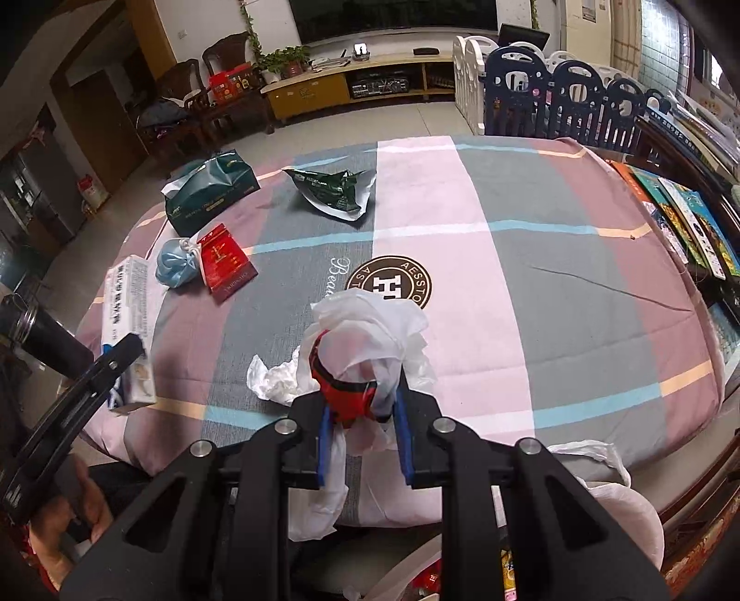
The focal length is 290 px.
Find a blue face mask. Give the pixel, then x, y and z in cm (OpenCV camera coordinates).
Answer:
[176,268], at (-24.2, -4.1, 30.4)

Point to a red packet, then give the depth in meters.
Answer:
[225, 261], 0.306 meters

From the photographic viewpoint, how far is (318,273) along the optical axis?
29.5 centimetres

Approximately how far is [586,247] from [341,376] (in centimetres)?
31.4

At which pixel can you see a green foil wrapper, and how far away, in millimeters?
(336, 192), 345 millimeters

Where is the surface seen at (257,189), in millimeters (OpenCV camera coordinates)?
(-178, -183, 418)

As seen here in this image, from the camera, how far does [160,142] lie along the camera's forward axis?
5.870ft

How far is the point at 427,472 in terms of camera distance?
2.42 inches

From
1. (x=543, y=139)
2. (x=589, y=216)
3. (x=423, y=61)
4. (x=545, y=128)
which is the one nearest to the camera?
(x=589, y=216)

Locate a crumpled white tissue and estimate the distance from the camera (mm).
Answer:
[274,376], 199 mm

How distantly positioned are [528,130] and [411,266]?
1479 mm

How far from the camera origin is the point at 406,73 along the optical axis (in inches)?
63.42

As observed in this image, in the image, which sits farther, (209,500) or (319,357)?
(319,357)

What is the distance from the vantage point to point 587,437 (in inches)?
6.01

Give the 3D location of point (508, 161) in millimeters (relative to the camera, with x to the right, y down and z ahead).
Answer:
(221, -216, 364)

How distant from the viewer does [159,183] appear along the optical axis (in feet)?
6.758

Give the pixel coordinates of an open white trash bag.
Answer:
(633, 519)

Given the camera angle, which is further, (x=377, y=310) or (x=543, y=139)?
(x=543, y=139)

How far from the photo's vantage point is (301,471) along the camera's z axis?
61 mm

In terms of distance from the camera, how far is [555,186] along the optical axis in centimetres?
31.6

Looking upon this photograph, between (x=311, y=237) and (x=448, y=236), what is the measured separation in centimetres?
15.8

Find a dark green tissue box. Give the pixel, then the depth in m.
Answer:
(211,189), 0.369 m

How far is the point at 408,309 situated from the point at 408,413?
0.050 m
